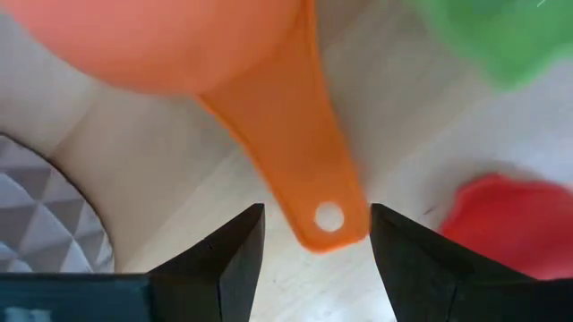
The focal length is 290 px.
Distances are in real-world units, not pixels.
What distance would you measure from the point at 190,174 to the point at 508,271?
103 millimetres

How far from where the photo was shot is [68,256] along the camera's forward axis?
106mm

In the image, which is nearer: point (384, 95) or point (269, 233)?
point (384, 95)

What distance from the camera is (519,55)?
0.07 meters

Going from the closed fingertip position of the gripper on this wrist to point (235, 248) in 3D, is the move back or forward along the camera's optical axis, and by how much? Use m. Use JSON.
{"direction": "back", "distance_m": 0.040}

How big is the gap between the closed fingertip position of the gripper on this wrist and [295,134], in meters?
0.03

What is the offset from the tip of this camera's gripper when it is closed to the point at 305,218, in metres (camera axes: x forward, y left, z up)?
(0.010, 0.003, -0.004)

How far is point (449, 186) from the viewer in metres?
0.11

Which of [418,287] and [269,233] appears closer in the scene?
[418,287]

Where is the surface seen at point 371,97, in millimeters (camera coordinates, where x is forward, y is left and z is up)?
(97, -27, 22)

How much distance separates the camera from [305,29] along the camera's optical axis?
0.288 feet

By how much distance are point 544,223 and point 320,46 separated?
0.10 m

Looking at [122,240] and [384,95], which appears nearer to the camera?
[384,95]

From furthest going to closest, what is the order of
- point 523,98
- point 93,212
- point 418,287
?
1. point 93,212
2. point 523,98
3. point 418,287

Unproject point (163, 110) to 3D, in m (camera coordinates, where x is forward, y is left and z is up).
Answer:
(0.103, 0.045, 0.019)

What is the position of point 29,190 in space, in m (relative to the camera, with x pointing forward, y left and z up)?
(0.101, 0.091, -0.009)

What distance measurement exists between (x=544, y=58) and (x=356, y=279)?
0.11 metres

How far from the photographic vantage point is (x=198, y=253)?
67 mm

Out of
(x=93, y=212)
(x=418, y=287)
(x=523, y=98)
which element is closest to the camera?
(x=418, y=287)

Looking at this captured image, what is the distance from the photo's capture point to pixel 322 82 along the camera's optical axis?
95mm

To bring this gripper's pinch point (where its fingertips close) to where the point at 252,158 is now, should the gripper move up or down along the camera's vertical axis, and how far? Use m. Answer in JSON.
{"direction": "up", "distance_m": 0.021}

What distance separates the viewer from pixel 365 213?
117 millimetres

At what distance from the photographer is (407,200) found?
11.5cm

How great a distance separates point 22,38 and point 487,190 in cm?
17.0

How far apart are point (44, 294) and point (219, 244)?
3.9 cm

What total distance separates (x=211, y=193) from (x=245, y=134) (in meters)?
0.03

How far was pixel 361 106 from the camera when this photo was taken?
9.8 cm
